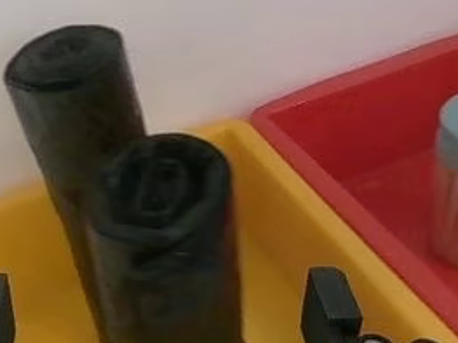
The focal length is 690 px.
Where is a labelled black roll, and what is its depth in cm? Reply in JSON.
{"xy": [162, 199], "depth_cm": 19.0}
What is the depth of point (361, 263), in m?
0.286
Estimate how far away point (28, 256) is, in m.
0.378
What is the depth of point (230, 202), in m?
0.192
